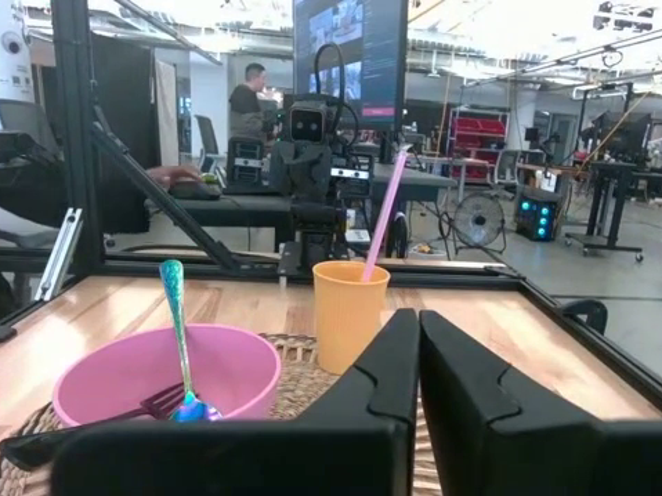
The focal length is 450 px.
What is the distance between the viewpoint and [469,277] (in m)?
0.808

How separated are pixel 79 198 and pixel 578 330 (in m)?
0.772

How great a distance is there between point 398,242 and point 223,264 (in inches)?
36.62

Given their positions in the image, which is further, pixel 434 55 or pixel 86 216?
pixel 434 55

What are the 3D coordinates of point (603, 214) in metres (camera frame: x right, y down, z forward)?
(3.250, -0.397, 5.002)

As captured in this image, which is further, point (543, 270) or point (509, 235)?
point (509, 235)

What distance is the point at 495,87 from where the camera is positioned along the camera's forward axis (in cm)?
538.3

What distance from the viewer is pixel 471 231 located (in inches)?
190.21

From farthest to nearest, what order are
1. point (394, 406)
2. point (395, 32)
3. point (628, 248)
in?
point (628, 248) > point (395, 32) > point (394, 406)

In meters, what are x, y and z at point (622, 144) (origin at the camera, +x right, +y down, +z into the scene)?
(3.188, -1.136, 4.558)

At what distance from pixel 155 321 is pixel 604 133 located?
17.847ft

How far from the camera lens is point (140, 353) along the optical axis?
1.283ft

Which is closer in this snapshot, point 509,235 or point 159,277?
point 159,277

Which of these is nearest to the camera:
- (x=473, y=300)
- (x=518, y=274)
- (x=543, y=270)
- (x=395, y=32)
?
(x=473, y=300)

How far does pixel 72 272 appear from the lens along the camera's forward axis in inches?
29.38

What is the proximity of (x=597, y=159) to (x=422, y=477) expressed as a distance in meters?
5.404

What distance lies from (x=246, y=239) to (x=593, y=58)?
18.851ft

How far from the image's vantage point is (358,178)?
1.975ft

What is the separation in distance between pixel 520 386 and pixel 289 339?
510 millimetres

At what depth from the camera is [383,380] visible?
68 millimetres

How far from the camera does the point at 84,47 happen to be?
0.686 m

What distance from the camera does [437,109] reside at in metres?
5.274

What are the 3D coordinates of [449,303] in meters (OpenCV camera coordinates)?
(0.195, 0.090, 0.711)
